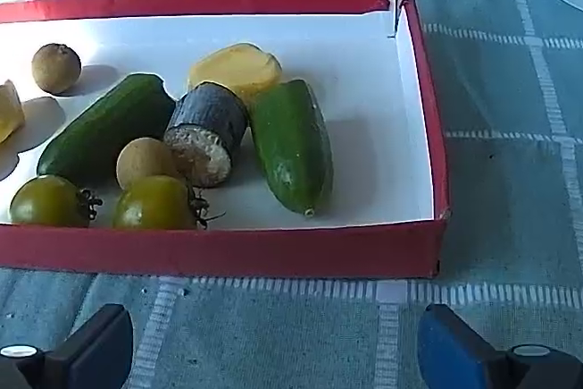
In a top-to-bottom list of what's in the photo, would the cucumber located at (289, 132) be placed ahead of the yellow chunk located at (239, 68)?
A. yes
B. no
B. no
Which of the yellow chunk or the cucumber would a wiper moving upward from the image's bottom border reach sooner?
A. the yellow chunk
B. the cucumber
B. the cucumber
